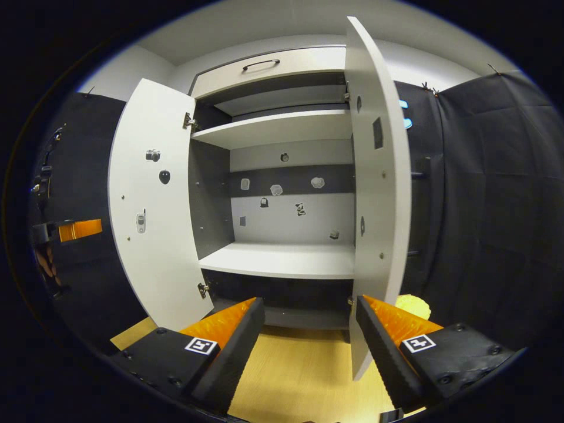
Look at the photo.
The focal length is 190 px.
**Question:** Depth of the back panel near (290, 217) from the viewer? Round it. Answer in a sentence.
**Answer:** The back panel near (290, 217) sits 70 centimetres from the camera.

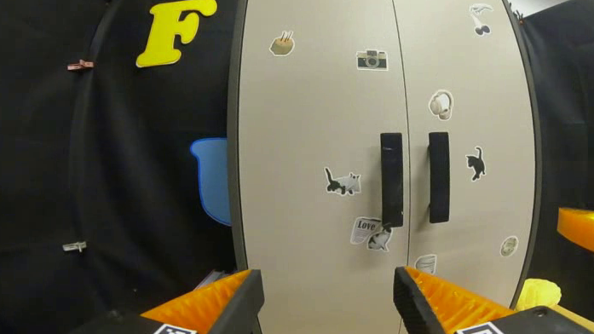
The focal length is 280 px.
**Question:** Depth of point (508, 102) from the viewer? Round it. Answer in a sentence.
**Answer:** Point (508, 102) sits 34 centimetres from the camera.

